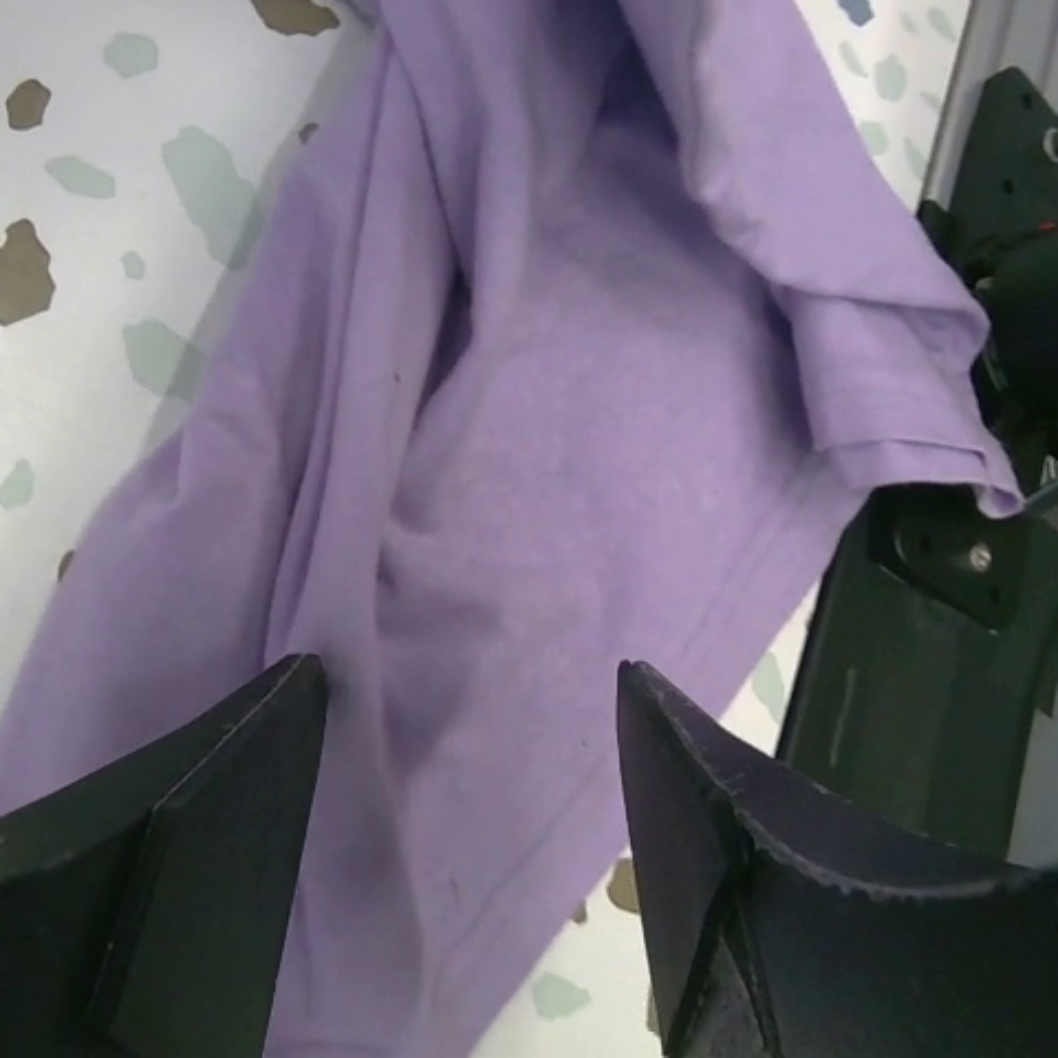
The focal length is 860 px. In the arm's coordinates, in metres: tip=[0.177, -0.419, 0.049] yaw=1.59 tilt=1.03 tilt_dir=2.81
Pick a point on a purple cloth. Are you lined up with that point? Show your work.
Purple cloth: at (598, 325)
Where the gripper would land, going straight down: (385, 666)
Gap right in the image ≈ 0.056 m
Gap up in the image ≈ 0.084 m
Image right, in the arm's axes = (cos(yaw), sin(yaw)) = (cos(1.59), sin(1.59)) = (-0.019, 1.000)
Image up, in the arm's axes = (-sin(yaw), cos(yaw)) = (-1.000, -0.019)
Move = gap right × image right + gap up × image up = 0.056 × (-0.019, 1.000) + 0.084 × (-1.000, -0.019) = (-0.085, 0.054) m
Goal = tip + move = (0.177, -0.419) + (-0.085, 0.054) = (0.092, -0.365) m
Length of the move = √((-0.085)² + 0.054²) = 0.101 m
Lined up (within 0.02 m)? 0.101 ≥ 0.02, so no
